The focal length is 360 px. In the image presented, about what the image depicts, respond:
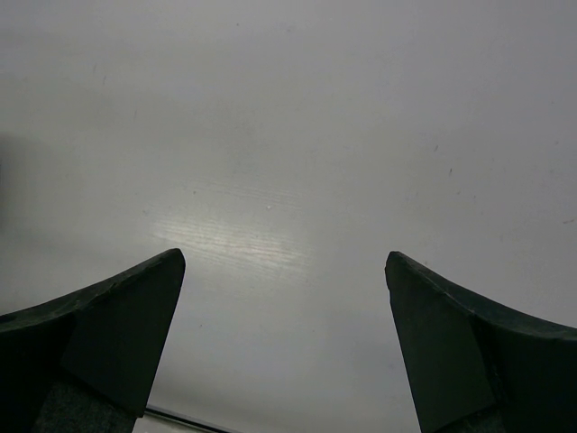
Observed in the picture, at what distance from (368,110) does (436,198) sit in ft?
0.487

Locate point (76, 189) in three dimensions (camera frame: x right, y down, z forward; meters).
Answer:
(-0.322, -0.035, 0.512)

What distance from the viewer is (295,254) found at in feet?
1.491

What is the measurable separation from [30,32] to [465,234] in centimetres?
74.2

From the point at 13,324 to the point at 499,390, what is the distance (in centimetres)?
9.8

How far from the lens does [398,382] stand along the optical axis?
41.2 centimetres

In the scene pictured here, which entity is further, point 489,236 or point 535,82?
point 535,82

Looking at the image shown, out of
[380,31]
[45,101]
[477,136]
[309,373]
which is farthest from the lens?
[45,101]

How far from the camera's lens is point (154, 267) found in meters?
0.123

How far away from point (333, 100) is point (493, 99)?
0.211 metres

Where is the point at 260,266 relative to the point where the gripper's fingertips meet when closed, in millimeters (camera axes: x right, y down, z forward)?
(-41, 49, 308)

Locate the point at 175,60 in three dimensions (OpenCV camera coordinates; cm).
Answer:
(-18.4, -23.2, 53.2)

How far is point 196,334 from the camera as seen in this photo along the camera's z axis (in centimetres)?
45.1

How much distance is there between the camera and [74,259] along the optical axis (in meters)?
0.492

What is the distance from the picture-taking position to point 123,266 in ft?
1.579

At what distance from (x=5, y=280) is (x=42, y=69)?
0.332m

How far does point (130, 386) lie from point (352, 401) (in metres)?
0.372

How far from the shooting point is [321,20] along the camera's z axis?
51.4cm

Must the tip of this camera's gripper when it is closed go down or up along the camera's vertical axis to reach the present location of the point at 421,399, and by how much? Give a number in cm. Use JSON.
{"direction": "down", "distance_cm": 3.9}

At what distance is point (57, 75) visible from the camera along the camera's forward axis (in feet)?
1.824

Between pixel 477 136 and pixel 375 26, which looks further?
pixel 375 26

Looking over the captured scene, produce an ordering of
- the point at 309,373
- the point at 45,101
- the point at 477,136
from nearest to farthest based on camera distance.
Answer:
the point at 309,373, the point at 477,136, the point at 45,101

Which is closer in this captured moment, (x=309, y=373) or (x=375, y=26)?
(x=309, y=373)

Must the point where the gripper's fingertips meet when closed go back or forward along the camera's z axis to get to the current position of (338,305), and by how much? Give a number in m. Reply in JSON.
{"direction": "forward", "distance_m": 0.287}

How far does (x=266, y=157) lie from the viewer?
486 millimetres

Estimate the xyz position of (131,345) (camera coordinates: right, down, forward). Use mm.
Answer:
(-50, 40, 106)

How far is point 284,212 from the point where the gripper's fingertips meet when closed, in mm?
319
